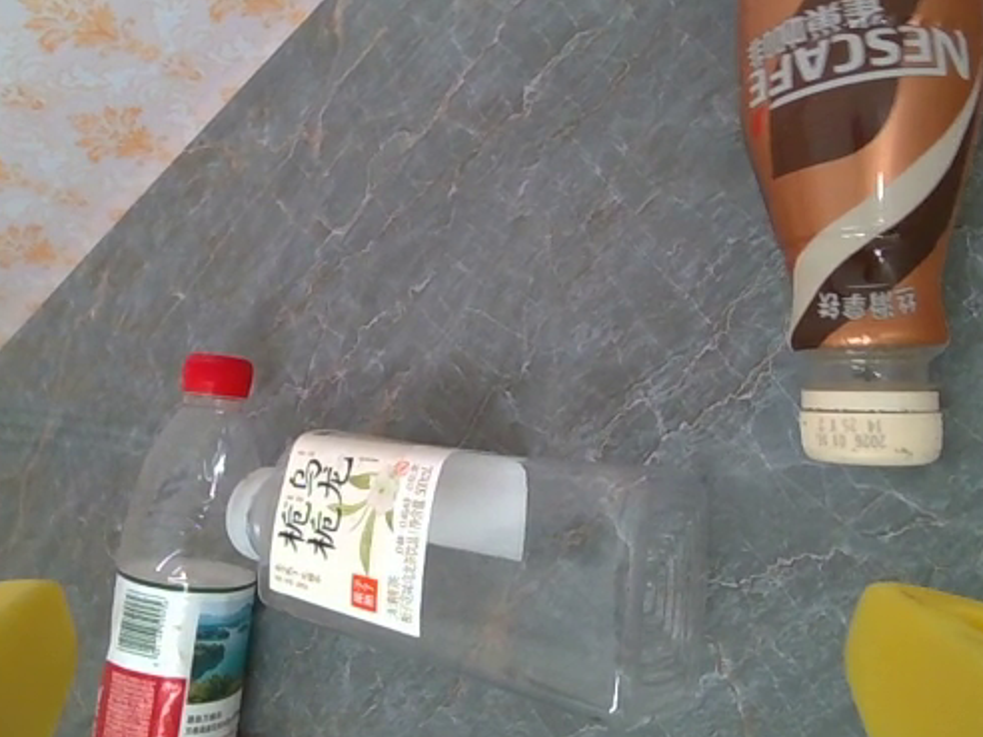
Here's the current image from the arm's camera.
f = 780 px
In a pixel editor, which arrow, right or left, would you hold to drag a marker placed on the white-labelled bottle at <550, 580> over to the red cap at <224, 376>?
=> left
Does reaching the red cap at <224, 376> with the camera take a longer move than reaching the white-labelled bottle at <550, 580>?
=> yes
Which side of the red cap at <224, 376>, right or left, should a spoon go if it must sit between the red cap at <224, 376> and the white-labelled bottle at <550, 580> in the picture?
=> right
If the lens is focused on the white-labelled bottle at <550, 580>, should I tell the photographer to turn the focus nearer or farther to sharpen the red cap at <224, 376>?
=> farther
